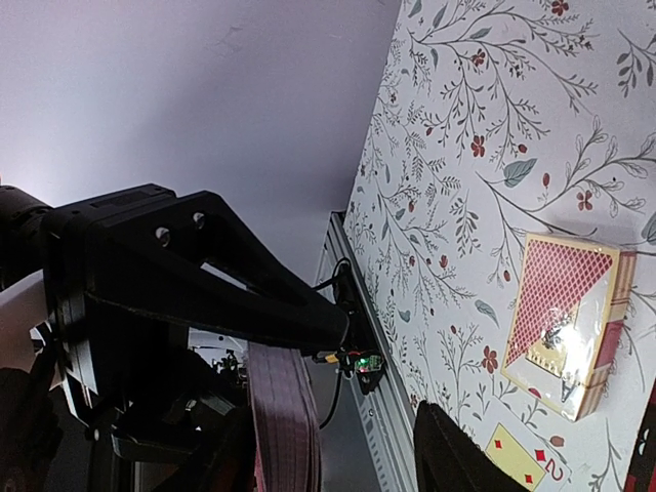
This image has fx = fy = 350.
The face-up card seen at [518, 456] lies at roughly 185 mm from the camera.
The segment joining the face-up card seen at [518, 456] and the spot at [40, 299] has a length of 278 mm.
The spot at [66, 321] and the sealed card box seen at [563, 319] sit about 219 mm from each other.
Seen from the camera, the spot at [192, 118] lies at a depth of 472 mm.
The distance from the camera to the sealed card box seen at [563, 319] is 151 mm.
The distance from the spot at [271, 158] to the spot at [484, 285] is 403 mm.
